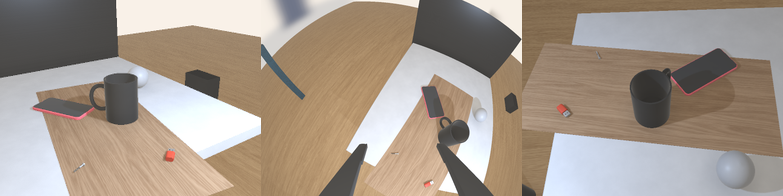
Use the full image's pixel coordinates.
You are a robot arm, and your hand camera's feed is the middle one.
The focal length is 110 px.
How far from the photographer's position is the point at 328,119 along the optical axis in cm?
120.2

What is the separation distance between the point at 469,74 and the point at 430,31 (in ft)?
1.153

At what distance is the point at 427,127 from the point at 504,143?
1.794 m

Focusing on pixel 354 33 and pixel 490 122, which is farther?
pixel 354 33

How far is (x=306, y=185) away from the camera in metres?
0.775

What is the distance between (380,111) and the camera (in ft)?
1.451

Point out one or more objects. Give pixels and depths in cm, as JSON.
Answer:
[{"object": "mug", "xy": [456, 131], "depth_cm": 37.2}, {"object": "plug", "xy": [428, 183], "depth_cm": 29.8}, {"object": "ball", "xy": [480, 115], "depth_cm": 37.9}, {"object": "phone", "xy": [432, 102], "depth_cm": 45.7}]

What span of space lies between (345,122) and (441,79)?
108.3cm

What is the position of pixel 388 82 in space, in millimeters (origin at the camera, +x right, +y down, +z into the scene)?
(-14, -69, 511)

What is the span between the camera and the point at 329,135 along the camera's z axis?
1107mm

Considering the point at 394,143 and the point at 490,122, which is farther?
the point at 490,122

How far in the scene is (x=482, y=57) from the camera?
1.675 ft

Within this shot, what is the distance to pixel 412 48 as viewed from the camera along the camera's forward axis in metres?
0.647

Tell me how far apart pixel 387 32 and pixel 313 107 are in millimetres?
1972

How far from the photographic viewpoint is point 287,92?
1.365 metres

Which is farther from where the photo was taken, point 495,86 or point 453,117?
point 495,86

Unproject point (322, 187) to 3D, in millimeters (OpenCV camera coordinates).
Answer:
(-771, 968, 802)

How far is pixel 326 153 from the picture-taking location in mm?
1004
